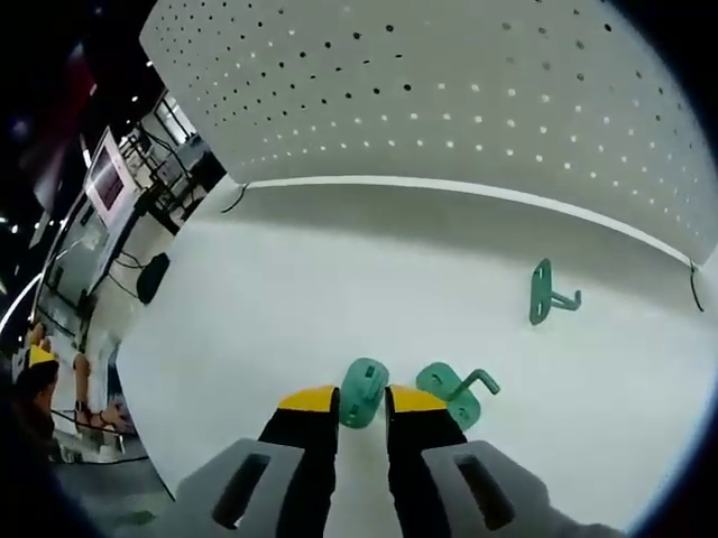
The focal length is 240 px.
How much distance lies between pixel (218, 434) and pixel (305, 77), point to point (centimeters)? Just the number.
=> 31.5
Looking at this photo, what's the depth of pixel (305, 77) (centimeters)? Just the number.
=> 14.6
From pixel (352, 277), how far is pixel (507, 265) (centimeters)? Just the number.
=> 11.7
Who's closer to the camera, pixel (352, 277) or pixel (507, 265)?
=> pixel (507, 265)
